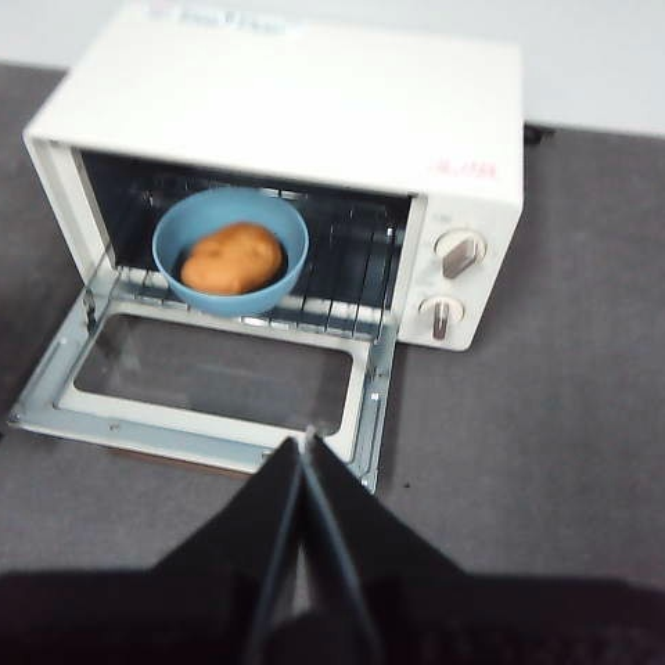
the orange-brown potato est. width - 8.4cm
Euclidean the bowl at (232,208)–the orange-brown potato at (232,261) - 6.7cm
